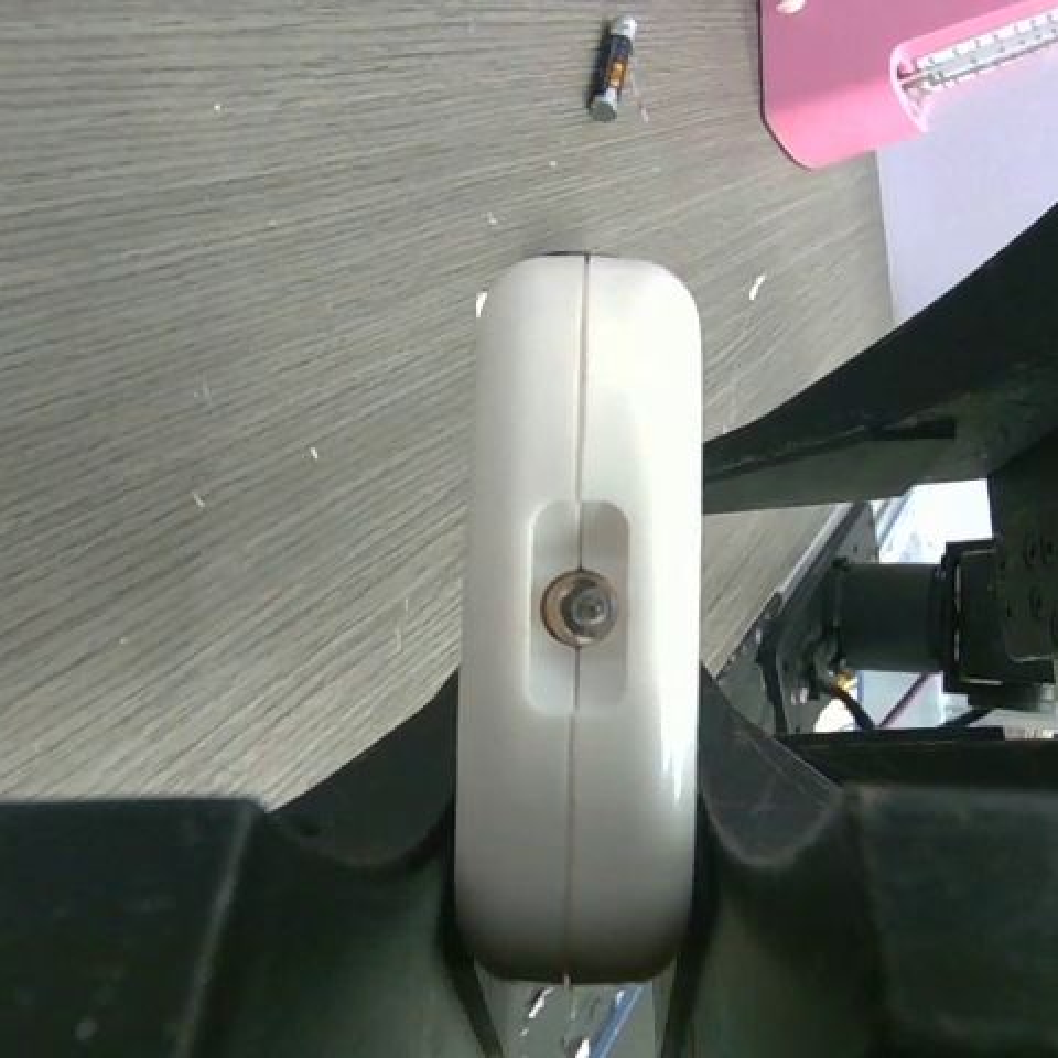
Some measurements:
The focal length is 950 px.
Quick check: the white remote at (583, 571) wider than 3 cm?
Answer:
nope
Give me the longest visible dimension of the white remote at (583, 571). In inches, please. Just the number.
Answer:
2.0
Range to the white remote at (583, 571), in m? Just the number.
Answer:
0.064
